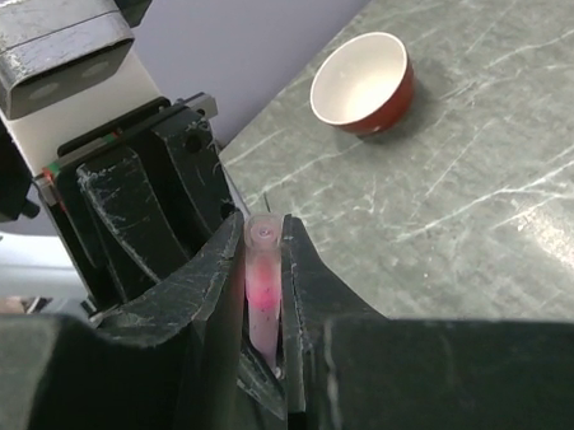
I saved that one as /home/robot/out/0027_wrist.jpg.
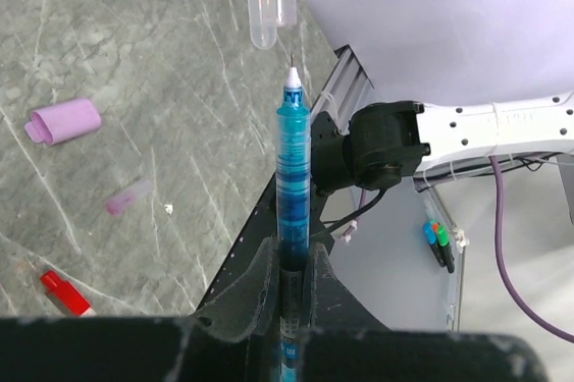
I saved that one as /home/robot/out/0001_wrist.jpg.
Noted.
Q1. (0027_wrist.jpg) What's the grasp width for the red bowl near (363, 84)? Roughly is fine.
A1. 0.12 m

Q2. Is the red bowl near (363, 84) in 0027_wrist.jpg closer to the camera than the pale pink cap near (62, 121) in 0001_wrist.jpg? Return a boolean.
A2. false

